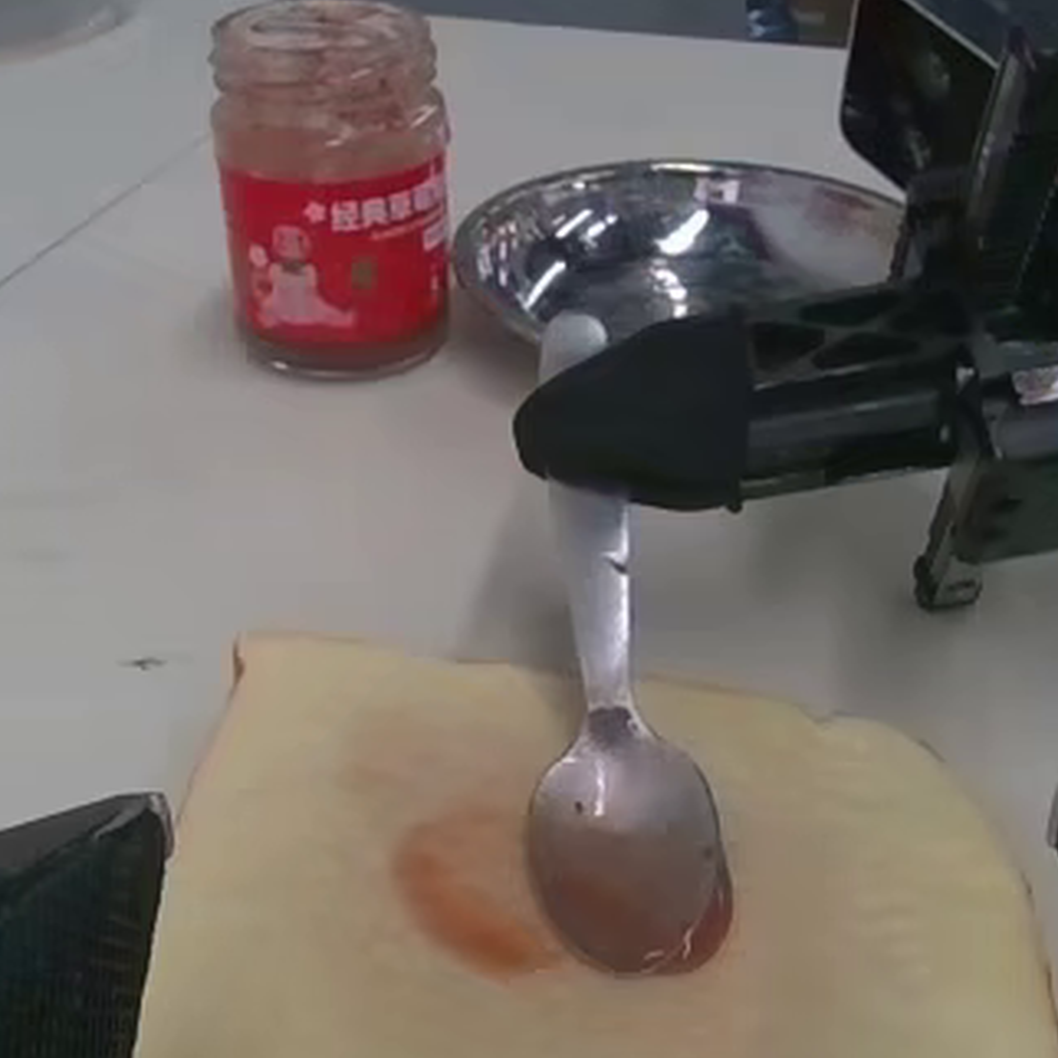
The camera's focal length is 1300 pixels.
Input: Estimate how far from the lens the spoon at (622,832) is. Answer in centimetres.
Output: About 19.6 cm.
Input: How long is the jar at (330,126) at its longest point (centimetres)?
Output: I'd say 9.0 cm.
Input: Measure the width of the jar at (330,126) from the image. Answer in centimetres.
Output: Probably around 5.5 cm.
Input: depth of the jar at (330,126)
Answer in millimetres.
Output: The depth is 301 mm.
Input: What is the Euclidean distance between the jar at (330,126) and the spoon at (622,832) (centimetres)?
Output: Around 19.7 cm, point to point.
